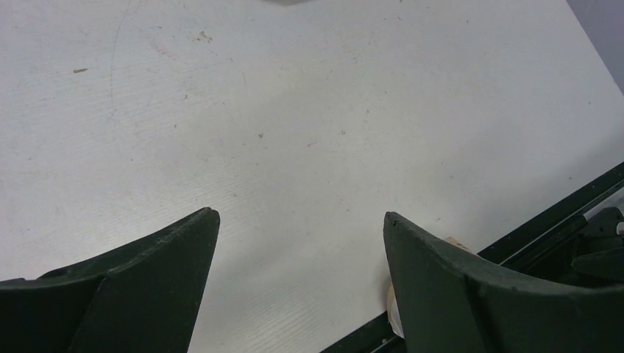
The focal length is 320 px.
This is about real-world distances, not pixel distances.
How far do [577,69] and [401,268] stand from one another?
572 millimetres

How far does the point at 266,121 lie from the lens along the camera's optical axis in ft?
1.131

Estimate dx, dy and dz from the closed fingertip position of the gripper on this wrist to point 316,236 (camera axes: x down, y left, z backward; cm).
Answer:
(4.1, -1.1, -18.1)

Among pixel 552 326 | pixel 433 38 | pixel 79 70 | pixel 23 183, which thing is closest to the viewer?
pixel 552 326

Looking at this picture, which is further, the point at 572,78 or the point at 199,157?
the point at 572,78

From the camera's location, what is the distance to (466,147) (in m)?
0.404

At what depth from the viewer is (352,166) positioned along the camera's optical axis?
0.359 metres

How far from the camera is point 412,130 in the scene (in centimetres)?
39.0

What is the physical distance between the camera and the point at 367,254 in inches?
13.38

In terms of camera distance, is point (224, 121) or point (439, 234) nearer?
point (224, 121)

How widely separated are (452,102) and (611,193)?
0.896 feet

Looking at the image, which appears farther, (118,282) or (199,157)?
(199,157)

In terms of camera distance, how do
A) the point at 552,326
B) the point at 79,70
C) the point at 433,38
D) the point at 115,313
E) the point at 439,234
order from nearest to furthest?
1. the point at 552,326
2. the point at 115,313
3. the point at 79,70
4. the point at 439,234
5. the point at 433,38

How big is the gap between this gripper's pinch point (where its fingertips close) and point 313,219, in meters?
0.186

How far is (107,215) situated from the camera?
0.287 meters

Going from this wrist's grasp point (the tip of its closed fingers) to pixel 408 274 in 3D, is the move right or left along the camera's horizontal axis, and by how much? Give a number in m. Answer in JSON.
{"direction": "right", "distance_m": 0.039}

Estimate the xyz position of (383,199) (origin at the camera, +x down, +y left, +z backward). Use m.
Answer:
(0.022, -0.082, -0.359)

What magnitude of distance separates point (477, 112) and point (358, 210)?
22.3cm

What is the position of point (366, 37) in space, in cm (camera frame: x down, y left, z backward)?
(-18.3, -7.2, -40.4)

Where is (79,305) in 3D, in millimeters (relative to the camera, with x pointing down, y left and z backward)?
(25, 45, -62)

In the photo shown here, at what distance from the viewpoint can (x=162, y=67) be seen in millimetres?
329

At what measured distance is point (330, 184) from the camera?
1.139 ft

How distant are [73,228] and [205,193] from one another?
115mm

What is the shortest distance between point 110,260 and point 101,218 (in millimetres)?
242

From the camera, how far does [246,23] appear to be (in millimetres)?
365

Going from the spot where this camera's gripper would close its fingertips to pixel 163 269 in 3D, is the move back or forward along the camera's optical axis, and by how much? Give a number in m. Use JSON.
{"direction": "back", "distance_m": 0.053}

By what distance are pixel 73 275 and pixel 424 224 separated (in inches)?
13.65
